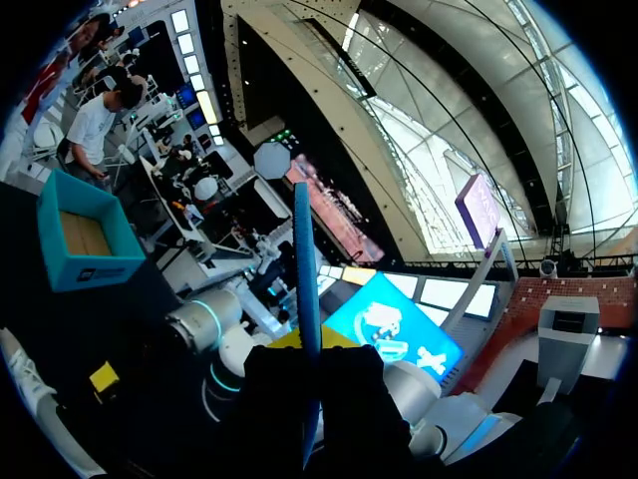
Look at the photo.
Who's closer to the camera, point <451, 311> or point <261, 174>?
point <451, 311>

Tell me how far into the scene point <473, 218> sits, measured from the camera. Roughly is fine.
1.6 m

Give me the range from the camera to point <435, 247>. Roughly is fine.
5.4 m

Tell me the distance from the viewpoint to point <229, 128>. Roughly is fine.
6.2 m

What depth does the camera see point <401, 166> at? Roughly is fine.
5.2 m

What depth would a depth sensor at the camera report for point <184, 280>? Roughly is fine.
2.2 m

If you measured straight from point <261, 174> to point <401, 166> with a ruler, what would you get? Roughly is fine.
3.7 m

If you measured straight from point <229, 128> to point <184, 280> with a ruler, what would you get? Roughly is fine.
6.2 m

